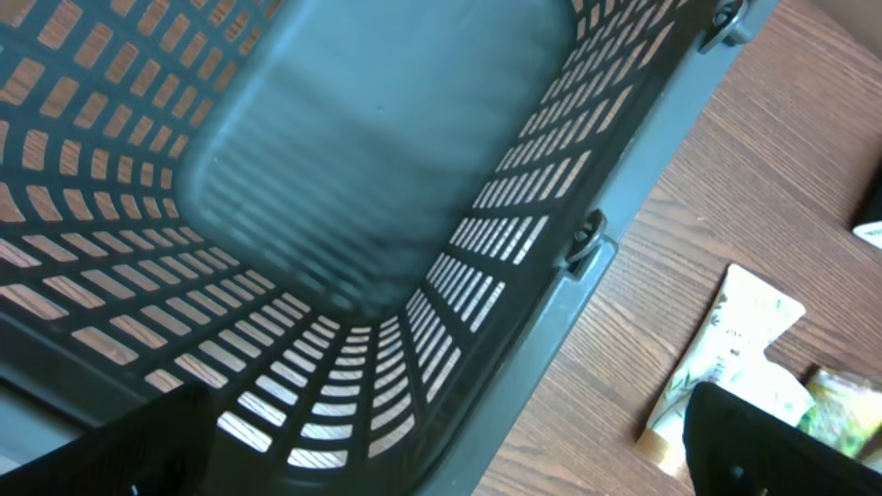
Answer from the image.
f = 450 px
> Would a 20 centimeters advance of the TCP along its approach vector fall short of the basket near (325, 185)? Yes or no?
yes
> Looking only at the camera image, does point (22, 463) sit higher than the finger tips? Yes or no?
no
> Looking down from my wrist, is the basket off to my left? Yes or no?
yes
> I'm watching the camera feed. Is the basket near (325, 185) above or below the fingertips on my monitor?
above
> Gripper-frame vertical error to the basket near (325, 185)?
5.7 centimeters down
